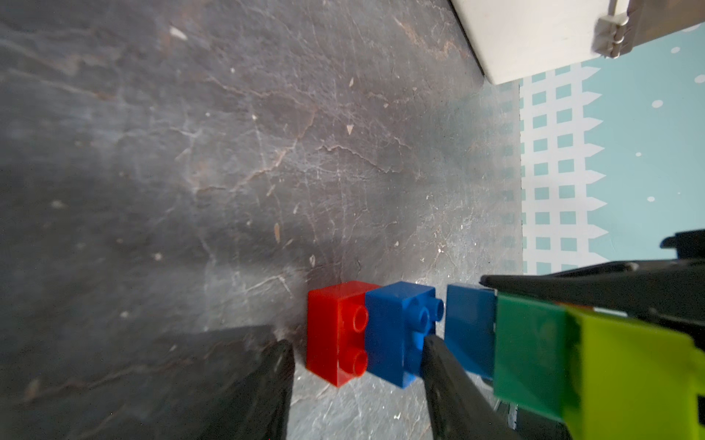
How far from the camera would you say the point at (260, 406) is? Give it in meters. 0.071
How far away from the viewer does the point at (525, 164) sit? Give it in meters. 0.665
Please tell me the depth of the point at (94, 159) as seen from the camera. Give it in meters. 0.060
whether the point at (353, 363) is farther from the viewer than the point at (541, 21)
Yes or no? No.
